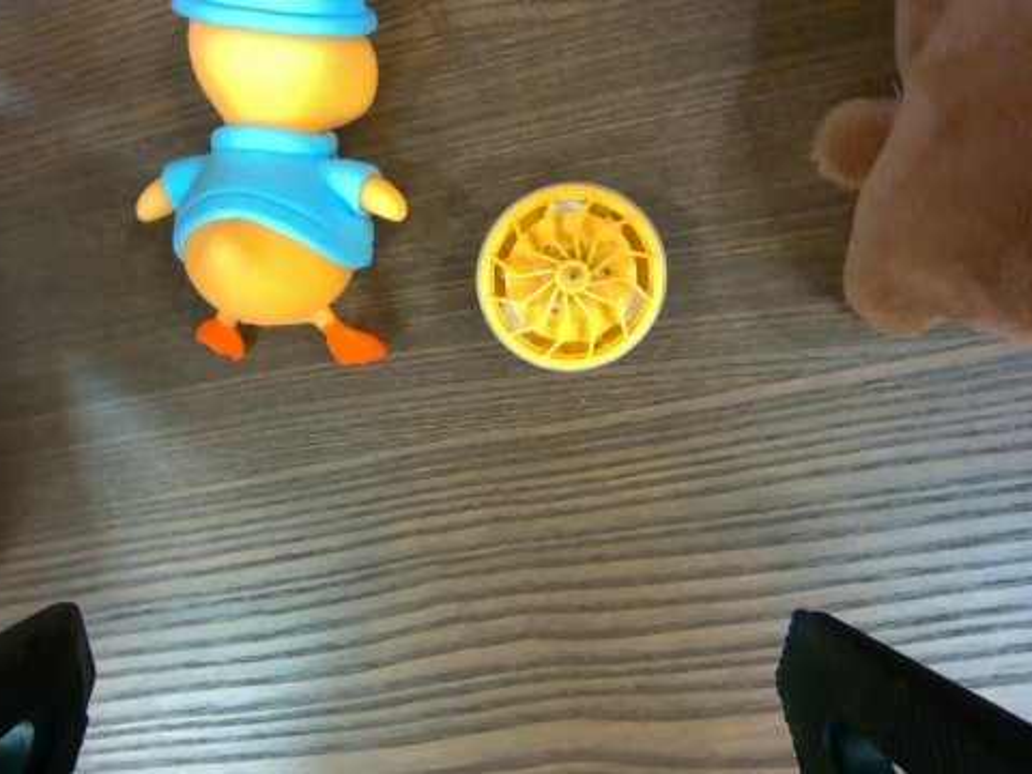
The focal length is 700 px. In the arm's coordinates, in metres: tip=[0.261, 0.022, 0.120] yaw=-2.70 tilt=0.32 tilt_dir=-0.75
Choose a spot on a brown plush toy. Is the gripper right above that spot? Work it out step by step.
Brown plush toy: at (990, 162)
Going straight down, the gripper lands at: (493, 439)
Gap right in the picture ~ 0.106 m
Gap up in the picture ~ 0.075 m
Picture right, in the arm's axes = (cos(yaw), sin(yaw)) = (cos(-2.70), sin(-2.70)) = (-0.904, -0.427)
Picture up, in the arm's axes = (-sin(yaw), cos(yaw)) = (0.427, -0.904)
Move = gap right * picture right + gap up * picture up = 0.106 * (-0.904, -0.427) + 0.075 * (0.427, -0.904) = (-0.064, -0.113) m
Goal = tip + move = (0.261, 0.022) + (-0.064, -0.113) = (0.197, -0.091) m
Distance to move = sqrt((-0.064)**2 + (-0.113)**2) = 0.130 m
Lined up (within 0.02 m)? 0.130 >= 0.02, so no
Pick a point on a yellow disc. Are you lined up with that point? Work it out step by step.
Yellow disc: at (572, 259)
Going straight down, the gripper lands at: (493, 439)
Gap right in the picture ~ 0.022 m
Gap up in the picture ~ 0.056 m
Picture right, in the arm's axes = (cos(yaw), sin(yaw)) = (cos(-2.70), sin(-2.70)) = (-0.904, -0.427)
Picture up, in the arm's axes = (-sin(yaw), cos(yaw)) = (0.427, -0.904)
Move = gap right * picture right + gap up * picture up = 0.022 * (-0.904, -0.427) + 0.056 * (0.427, -0.904) = (0.004, -0.060) m
Goal = tip + move = (0.261, 0.022) + (0.004, -0.060) = (0.265, -0.038) m
Distance to move = sqrt(0.004**2 + (-0.060)**2) = 0.060 m
Lined up (within 0.02 m)? 0.060 >= 0.02, so no
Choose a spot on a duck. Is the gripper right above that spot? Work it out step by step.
Duck: at (271, 203)
Going straight down, the gripper lands at: (493, 439)
Gap right in the picture ~ -0.056 m
Gap up in the picture ~ 0.069 m
Picture right, in the arm's axes = (cos(yaw), sin(yaw)) = (cos(-2.70), sin(-2.70)) = (-0.904, -0.427)
Picture up, in the arm's axes = (-sin(yaw), cos(yaw)) = (0.427, -0.904)
Move = gap right * picture right + gap up * picture up = -0.056 * (-0.904, -0.427) + 0.069 * (0.427, -0.904) = (0.080, -0.038) m
Goal = tip + move = (0.261, 0.022) + (0.080, -0.038) = (0.341, -0.016) m
Distance to move = sqrt(0.080**2 + (-0.038)**2) = 0.089 m
Lined up (within 0.02 m)? 0.089 >= 0.02, so no
